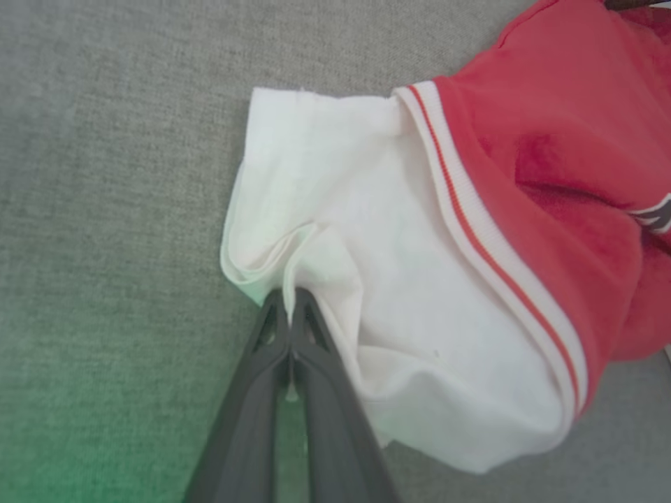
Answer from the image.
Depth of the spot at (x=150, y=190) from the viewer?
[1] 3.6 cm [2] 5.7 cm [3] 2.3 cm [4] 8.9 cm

[4]

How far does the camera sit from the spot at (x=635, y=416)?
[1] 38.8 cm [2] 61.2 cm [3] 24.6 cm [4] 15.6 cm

[4]

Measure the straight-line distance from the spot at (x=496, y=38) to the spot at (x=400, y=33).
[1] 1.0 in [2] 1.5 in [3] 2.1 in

[3]

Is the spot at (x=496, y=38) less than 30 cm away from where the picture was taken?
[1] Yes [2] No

[1]

